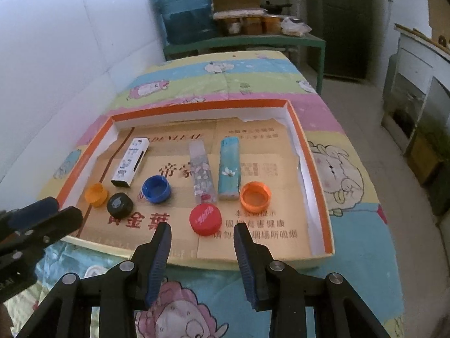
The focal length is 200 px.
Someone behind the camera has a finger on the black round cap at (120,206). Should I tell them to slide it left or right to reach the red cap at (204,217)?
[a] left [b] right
b
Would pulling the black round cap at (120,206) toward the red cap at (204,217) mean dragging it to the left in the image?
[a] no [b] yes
a
